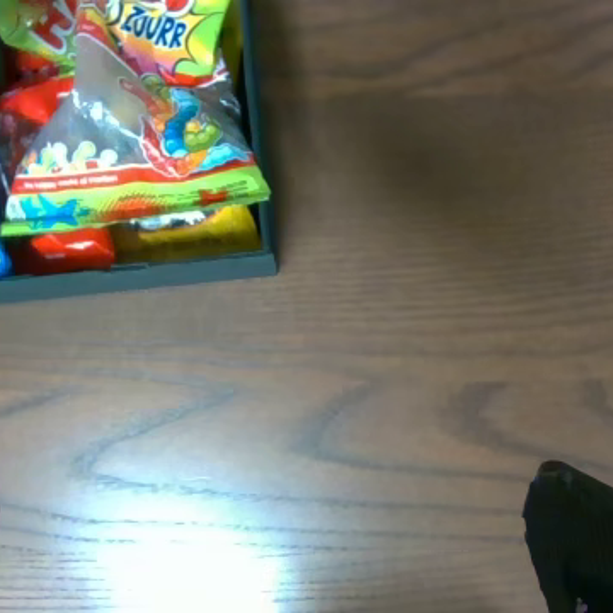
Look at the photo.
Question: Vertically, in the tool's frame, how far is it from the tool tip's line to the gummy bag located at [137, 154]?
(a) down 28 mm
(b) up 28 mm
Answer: b

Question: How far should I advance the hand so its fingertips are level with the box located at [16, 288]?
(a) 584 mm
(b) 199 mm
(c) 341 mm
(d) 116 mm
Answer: b

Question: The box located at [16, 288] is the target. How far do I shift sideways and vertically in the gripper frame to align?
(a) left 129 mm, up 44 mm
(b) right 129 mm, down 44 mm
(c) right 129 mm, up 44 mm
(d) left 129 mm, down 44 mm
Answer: d

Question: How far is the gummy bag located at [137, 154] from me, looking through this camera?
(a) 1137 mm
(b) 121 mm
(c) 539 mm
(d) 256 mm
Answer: d

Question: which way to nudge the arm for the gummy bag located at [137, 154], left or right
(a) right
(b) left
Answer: b

